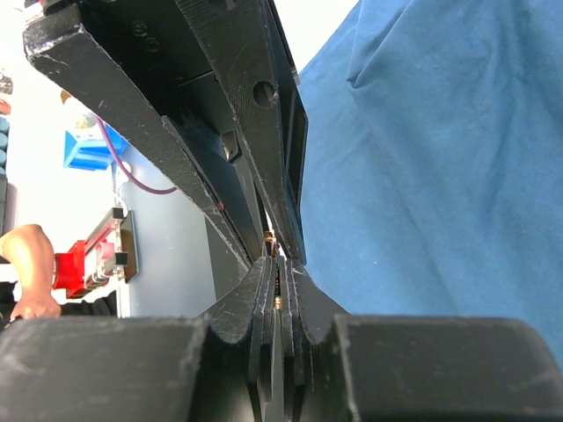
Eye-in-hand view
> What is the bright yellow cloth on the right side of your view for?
The cloth on the right is blue, not yellow, and the photo doesn't make its purpose clear.
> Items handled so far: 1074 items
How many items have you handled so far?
1074 items
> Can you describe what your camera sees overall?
My black gripper fingers reach into the middle of the view, with a small gold-orange item at their tips. Blue fabric with some folds lies on the right, over a pale surface. On the left there are a person's arm or hand, a red item beside a metallic device, and a bright blue object near a purple cable.
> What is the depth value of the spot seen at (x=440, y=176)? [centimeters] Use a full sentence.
From where the picture was taken, the spot seen at (x=440, y=176) is about 28.6 cm away.
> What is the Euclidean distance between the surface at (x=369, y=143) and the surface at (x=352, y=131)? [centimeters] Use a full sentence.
Between the surface at (x=369, y=143) and the surface at (x=352, y=131), the distance is 2.9 cm.
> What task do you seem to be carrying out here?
I seem to be holding a small gold-orange item between my fingertips, next to some blue cloth.
